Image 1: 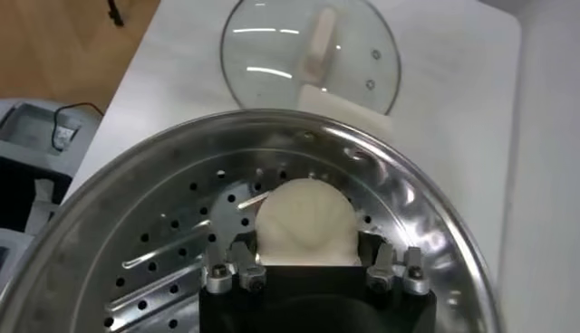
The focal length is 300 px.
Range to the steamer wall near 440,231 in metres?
0.209 m
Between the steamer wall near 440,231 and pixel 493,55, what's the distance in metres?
0.466 m
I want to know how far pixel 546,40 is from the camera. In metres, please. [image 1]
0.499 m
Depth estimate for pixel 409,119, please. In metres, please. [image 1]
0.464 m
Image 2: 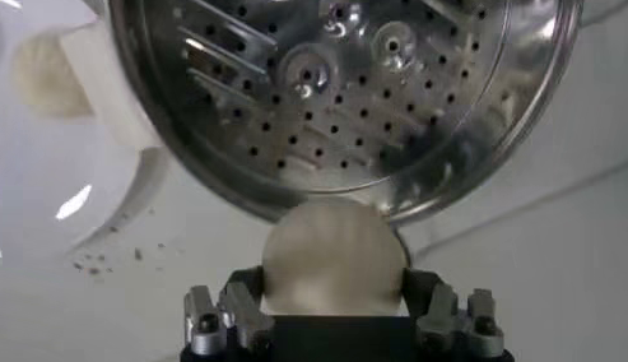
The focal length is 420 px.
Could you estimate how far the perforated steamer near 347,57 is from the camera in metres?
0.318 m
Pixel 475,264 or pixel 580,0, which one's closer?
pixel 580,0
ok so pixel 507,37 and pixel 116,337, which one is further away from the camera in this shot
pixel 116,337
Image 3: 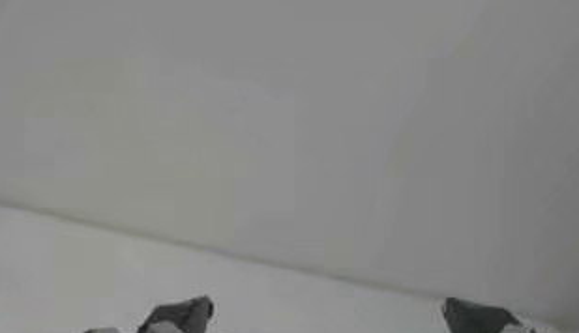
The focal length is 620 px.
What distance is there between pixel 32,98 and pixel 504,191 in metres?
0.463 m
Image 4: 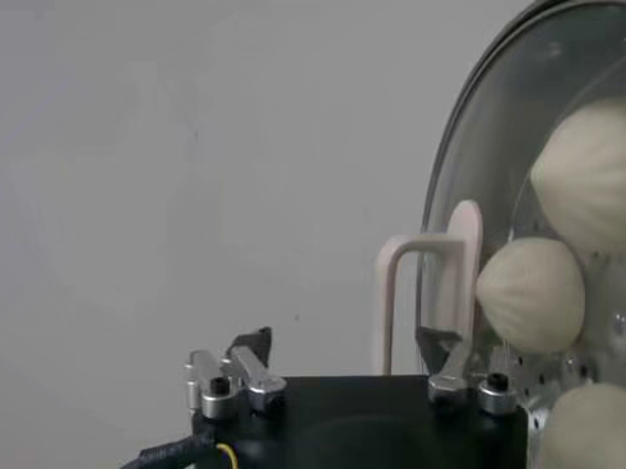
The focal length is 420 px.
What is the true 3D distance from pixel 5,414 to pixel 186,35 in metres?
0.549 m
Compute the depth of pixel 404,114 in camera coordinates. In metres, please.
0.524 m
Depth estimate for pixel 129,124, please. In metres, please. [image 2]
0.256 m
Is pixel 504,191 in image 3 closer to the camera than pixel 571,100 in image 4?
nope
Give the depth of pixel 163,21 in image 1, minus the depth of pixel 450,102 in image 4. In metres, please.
-0.081 m
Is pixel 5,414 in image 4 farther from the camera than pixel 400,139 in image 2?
yep
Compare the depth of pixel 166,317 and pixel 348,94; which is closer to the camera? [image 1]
pixel 166,317
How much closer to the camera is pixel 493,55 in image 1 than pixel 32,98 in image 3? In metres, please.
0.088 m
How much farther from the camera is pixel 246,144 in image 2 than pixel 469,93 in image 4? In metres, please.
0.067 m
